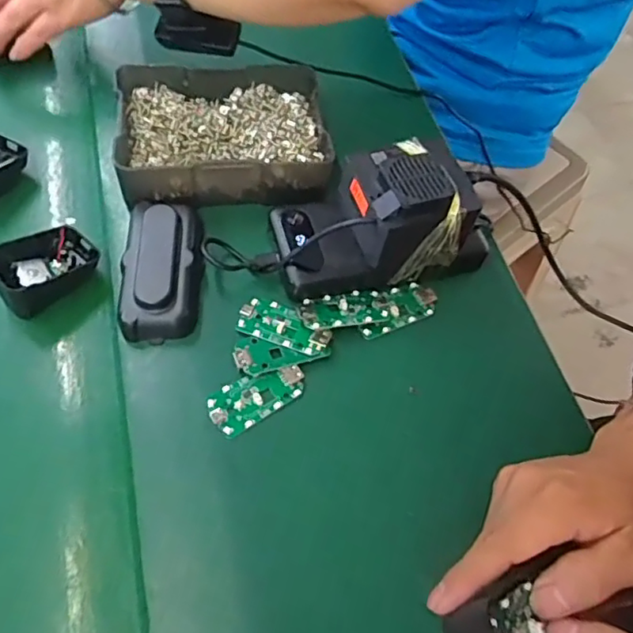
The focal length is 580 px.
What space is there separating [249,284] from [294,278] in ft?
0.13

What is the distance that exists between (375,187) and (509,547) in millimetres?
231

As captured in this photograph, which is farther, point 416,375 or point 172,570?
point 416,375

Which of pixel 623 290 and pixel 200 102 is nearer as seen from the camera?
pixel 200 102

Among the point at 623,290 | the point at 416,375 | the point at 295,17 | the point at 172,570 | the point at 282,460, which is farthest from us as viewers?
the point at 623,290

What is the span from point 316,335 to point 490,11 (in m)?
0.37

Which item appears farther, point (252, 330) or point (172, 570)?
point (252, 330)

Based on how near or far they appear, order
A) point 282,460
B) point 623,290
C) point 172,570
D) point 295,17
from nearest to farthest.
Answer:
point 172,570 < point 282,460 < point 295,17 < point 623,290

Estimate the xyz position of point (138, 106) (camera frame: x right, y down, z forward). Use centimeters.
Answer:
(-14.4, -17.0, 47.1)

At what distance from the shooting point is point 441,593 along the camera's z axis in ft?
0.94

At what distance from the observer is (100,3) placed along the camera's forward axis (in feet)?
1.53

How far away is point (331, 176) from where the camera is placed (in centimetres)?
44.9

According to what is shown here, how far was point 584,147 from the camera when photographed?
155.1 centimetres

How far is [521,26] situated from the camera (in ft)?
1.81

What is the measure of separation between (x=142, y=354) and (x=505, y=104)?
46.8cm

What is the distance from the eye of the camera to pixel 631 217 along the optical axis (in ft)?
4.69

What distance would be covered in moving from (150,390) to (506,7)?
461mm

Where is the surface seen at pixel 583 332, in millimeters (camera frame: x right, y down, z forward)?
(584, 35, 1274)

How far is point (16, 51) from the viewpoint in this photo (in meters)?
0.49

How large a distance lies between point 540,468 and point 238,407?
0.590ft

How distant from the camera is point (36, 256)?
0.41 meters

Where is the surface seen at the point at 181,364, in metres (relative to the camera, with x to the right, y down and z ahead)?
(-0.089, 0.032, 0.384)

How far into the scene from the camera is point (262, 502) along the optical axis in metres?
0.35
